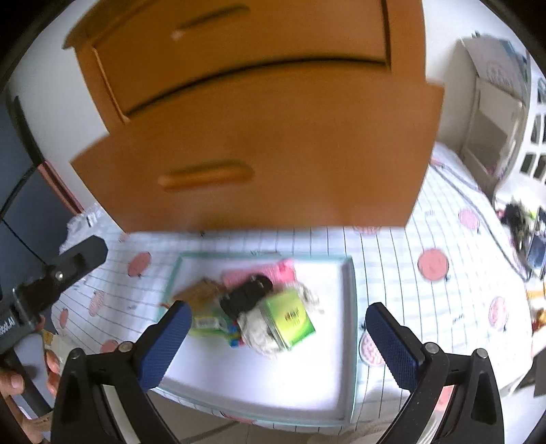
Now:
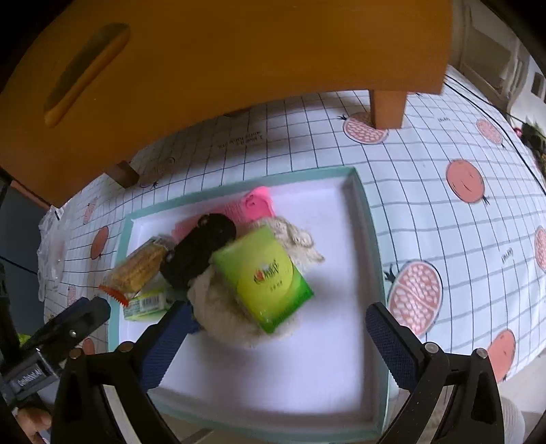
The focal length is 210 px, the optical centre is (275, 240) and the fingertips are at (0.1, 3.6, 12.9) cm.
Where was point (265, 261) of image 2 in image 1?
[292, 308]
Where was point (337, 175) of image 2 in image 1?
[339, 260]
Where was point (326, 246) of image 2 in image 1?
[326, 304]
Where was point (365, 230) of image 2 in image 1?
[351, 298]
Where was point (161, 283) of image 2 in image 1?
[215, 312]
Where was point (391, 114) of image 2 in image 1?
[386, 214]
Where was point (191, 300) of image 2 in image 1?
[240, 325]
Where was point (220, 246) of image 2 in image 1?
[263, 295]
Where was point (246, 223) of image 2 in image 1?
[278, 282]
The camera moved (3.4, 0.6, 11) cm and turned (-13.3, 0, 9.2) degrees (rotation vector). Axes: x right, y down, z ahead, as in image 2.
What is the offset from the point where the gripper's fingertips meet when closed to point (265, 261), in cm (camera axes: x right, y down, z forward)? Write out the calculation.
Same point in image 1: (292, 308)
Lens distortion: small
Without the rotation = (292, 308) rotated by (13.3, 0, -9.2) degrees = (298, 254)
Parallax in x = 298 - 265 = 33 px
Pixels from centre = 298 - 275 = 23 px
Depth = (focal length × move right - pixels from centre × move ahead) / parallax = (210 × 3.4 - 23 × 11) / 33 = (714 - 253) / 33 = 461 / 33 = 14.0 cm
Right of the camera = (x - centre x) × depth / focal length = (265 - 275) × 14.0 / 210 = -0.7 cm
Down from the camera = (y - centre y) × depth / focal length = (261 - 240) × 14.0 / 210 = 1.4 cm
From the fingertips = (right, down, depth) - fingertips = (-0.7, 1.4, 14.0) - (0.1, 3.6, 12.9) = (-0.8, -2.2, 1.1) cm
Between the fingers? no
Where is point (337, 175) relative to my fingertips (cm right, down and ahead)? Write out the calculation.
Same point in image 1: (339, 260)
Lens distortion: too large to triangulate
Depth by eye ≈ 18.5 cm
Right of the camera ≈ 5.8 cm
Down from the camera ≈ -6.1 cm
From the fingertips = (right, down, depth) - fingertips = (5.8, -6.1, 18.5) - (0.1, 3.6, 12.9) = (5.7, -9.7, 5.6) cm
Between the fingers? no
